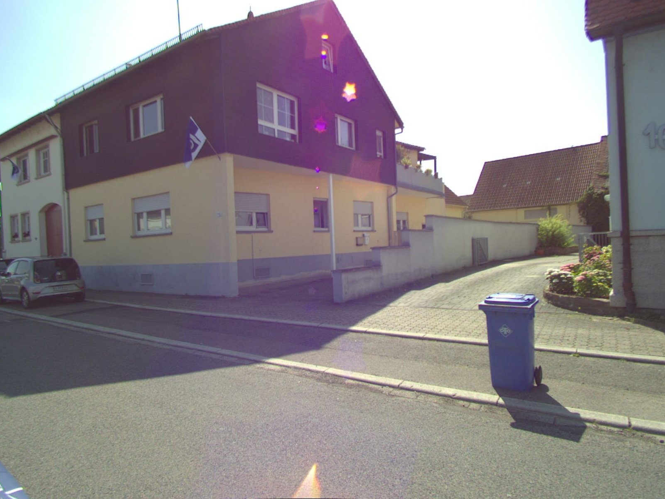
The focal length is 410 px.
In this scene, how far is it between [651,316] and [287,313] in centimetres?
638

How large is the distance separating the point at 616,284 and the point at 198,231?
10.5 m

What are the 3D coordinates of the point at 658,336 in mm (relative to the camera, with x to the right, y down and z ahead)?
(4408, 1140, 5881)

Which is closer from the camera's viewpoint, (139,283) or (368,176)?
(139,283)

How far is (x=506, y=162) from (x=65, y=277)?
147 feet

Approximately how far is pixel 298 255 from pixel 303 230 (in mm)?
1003

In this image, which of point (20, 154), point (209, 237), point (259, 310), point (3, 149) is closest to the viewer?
point (259, 310)

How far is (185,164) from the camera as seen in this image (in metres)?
11.0

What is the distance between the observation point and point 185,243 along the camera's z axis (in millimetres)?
12892

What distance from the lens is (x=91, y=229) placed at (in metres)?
16.6

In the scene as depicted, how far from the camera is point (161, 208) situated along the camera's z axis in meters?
13.7

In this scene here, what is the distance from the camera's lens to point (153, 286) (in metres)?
13.7

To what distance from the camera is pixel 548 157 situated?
143 ft

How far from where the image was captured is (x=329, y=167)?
52.7ft

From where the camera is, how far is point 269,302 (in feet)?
35.4

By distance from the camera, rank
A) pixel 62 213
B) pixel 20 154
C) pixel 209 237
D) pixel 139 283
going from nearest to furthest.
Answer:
1. pixel 209 237
2. pixel 139 283
3. pixel 62 213
4. pixel 20 154

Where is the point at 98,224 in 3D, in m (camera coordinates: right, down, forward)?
(-9.30, -0.95, 15.99)

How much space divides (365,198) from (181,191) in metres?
8.98

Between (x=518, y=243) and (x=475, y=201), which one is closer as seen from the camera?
(x=518, y=243)

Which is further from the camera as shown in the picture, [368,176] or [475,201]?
[475,201]

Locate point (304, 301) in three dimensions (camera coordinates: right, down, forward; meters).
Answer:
(-0.74, 1.31, 10.69)

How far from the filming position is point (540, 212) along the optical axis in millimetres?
40365

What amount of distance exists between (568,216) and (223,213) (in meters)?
36.5
